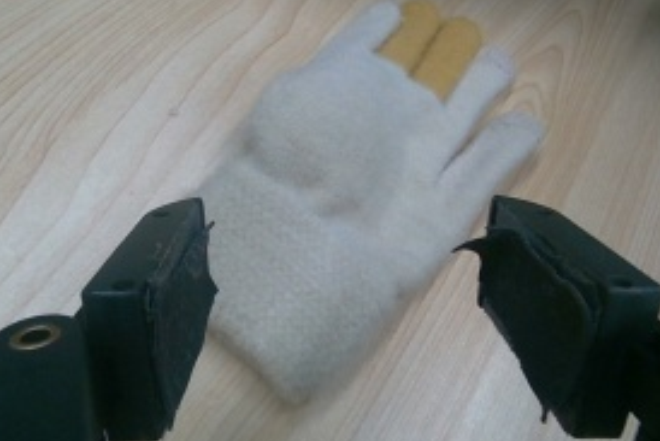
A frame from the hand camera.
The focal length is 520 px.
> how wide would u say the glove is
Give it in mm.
~89 mm
